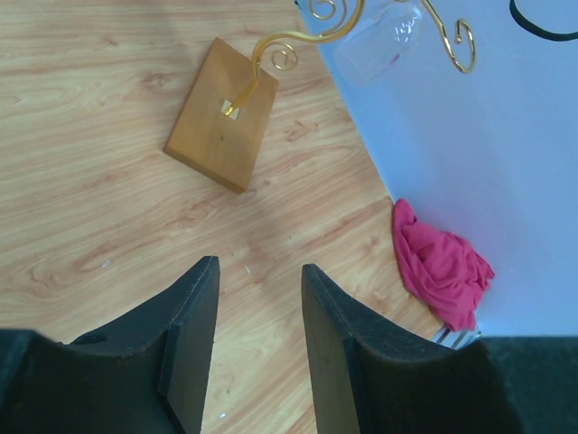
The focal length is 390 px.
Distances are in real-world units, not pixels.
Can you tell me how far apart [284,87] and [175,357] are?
639 millimetres

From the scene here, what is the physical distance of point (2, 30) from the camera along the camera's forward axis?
1.336 feet

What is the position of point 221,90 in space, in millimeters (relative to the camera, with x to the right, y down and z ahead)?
(-96, -179, 549)

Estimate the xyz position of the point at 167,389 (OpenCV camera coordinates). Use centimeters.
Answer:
(-2.2, 3.1, 6.9)

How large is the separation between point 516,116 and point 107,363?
726 millimetres

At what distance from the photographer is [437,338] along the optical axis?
0.718m

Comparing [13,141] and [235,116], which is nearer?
[13,141]

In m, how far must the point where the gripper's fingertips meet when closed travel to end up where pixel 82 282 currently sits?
0.317

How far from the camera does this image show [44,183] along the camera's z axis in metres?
0.392

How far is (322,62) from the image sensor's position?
0.747 metres

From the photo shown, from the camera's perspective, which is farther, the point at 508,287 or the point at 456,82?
the point at 508,287

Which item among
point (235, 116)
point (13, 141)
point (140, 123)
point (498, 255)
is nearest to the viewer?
point (13, 141)

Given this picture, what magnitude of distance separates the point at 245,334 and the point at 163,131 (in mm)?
279

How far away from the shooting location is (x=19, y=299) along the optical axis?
349 millimetres

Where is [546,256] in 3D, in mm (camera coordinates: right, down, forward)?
(432, 66, 682)

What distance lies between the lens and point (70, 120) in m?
0.427

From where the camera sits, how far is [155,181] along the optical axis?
0.470 m

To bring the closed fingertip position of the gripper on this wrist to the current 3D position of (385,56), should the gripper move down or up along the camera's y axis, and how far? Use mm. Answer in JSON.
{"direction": "up", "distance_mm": 205}

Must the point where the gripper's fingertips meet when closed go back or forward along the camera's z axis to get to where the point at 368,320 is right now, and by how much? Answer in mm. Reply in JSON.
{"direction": "back", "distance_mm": 58}

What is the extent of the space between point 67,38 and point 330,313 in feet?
1.680

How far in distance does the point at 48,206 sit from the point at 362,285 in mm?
463

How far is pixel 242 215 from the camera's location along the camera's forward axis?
53.5cm

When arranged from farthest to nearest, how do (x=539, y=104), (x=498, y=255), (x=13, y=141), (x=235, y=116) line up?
1. (x=498, y=255)
2. (x=539, y=104)
3. (x=235, y=116)
4. (x=13, y=141)

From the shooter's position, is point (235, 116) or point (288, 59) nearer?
point (235, 116)

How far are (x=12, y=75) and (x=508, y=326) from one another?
88.9 cm

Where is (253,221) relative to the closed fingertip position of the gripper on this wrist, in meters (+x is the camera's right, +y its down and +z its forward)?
(-0.039, -0.014, 0.394)

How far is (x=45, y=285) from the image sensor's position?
1.204 feet
